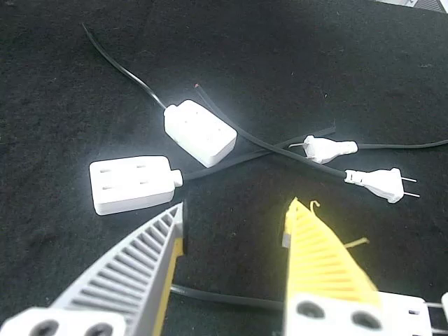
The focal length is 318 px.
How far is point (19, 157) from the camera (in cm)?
21.2
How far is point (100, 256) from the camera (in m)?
0.186
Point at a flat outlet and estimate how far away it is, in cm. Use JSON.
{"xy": [132, 183], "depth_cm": 19.1}
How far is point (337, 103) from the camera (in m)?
0.274
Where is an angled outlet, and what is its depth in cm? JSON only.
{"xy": [199, 132], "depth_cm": 22.0}
